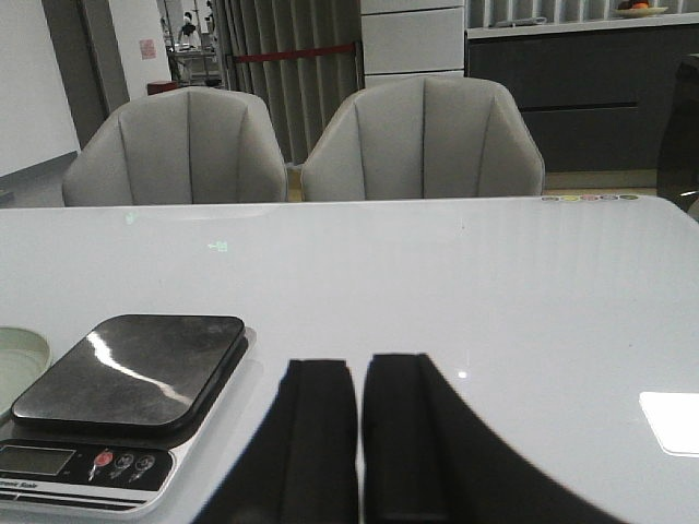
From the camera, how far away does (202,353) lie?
0.43m

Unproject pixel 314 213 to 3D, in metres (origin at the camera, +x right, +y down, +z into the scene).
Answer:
(-0.052, -0.058, 0.862)

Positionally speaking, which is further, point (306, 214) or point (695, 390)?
point (306, 214)

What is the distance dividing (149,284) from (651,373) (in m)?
0.53

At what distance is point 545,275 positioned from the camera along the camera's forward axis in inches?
23.61

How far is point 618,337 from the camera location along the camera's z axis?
1.570 feet

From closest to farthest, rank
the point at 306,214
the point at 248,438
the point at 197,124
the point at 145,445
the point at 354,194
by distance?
the point at 145,445, the point at 248,438, the point at 306,214, the point at 354,194, the point at 197,124

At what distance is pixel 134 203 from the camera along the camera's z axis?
124.7 cm

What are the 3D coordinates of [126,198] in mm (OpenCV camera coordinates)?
(-502, -117, 1233)

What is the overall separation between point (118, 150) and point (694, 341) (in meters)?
1.15

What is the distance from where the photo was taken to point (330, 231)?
30.63 inches

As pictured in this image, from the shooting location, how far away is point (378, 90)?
1182 mm

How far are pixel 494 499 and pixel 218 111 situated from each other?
123.4 centimetres

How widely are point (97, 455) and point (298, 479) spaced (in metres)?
0.33

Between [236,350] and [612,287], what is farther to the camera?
[612,287]

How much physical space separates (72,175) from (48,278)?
55.4 centimetres

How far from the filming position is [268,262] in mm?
693

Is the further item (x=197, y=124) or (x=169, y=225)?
(x=197, y=124)

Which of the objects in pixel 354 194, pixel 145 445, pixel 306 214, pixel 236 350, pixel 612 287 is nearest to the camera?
pixel 145 445

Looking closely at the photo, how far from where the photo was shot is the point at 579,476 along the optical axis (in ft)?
1.12

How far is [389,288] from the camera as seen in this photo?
599mm

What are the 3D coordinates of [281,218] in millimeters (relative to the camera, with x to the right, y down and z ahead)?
(-103, -48, 851)

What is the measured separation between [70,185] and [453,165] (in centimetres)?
82.2
